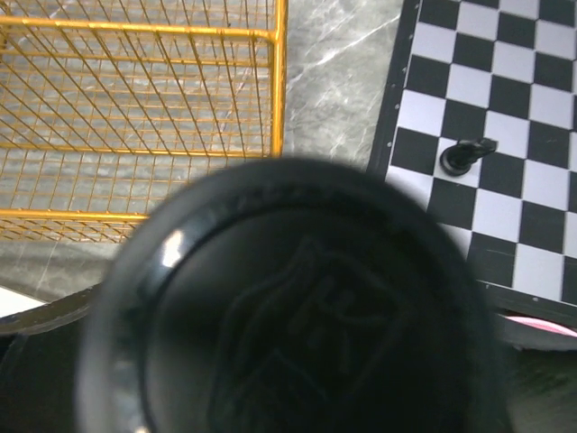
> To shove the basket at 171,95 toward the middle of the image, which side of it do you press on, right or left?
left
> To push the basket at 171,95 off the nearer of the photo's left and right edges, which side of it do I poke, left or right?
right
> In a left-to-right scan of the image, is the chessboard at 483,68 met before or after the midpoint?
after
